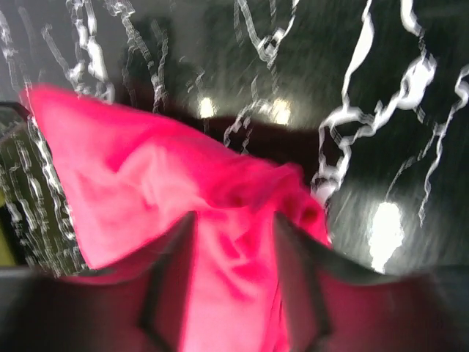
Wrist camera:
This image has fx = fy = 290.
> Along the gripper's pointing direction, would the cloth located at (134, 169) lie beyond a 2 cm advance?
yes
> How far to the side of the end effector does the cloth located at (134, 169) lie?
left by 6.3 cm
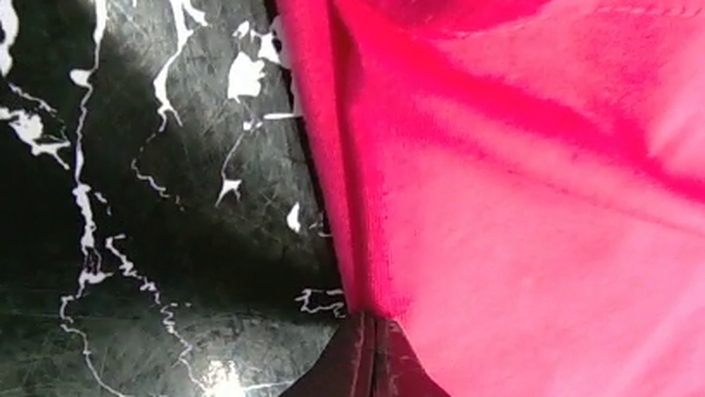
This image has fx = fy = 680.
> Along the gripper's pointing direction, would the cloth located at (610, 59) lie beyond a 2 cm advance?
yes
> How far to the side of the end effector does the cloth lie?
right by 5.2 cm
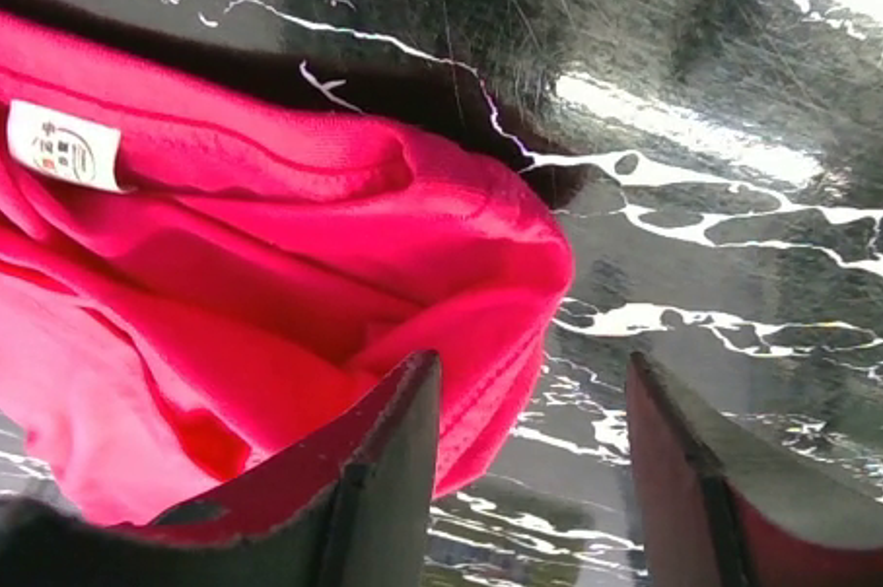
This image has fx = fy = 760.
> Along the gripper's pointing direction, would the small pale tag lie beyond a 4 cm advance?
yes
> How far to the side of the end effector does the small pale tag lie?
left by 11.1 cm
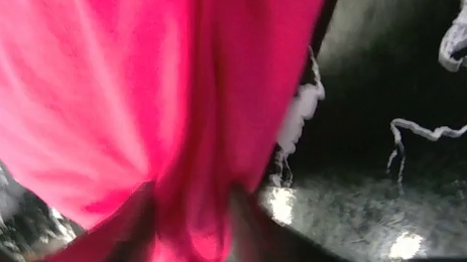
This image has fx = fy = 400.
> Along the gripper's pointing direction, would the cloth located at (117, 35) lie beyond a 5 cm advance?
no
> How far to the side of the end effector does the cloth lie?
left by 2.4 cm
